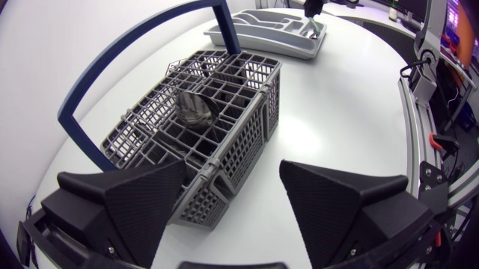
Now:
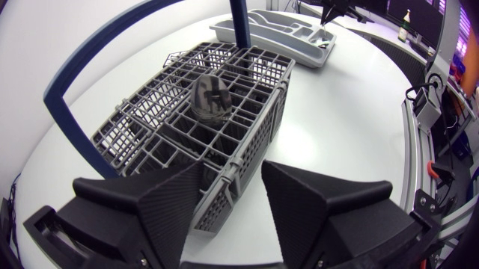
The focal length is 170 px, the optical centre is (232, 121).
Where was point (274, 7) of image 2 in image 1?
[263, 5]
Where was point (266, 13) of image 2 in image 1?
[256, 12]
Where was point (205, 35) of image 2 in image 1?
[200, 41]
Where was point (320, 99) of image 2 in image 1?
[316, 89]
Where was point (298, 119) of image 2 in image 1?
[296, 110]
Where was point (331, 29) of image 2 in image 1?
[321, 19]
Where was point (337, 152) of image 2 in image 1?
[338, 136]
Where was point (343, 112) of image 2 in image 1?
[340, 98]
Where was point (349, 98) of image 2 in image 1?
[344, 84]
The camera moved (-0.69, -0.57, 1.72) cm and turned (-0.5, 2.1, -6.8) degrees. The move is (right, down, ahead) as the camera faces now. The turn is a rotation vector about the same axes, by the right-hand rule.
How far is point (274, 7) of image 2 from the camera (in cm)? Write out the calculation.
Match in image 1: (263, 5)
Lens distortion: too large to triangulate
Estimated depth ~ 78.3 cm
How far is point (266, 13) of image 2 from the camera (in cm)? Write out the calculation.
Match in image 1: (256, 12)
Lens distortion: too large to triangulate
Estimated depth ~ 58.7 cm
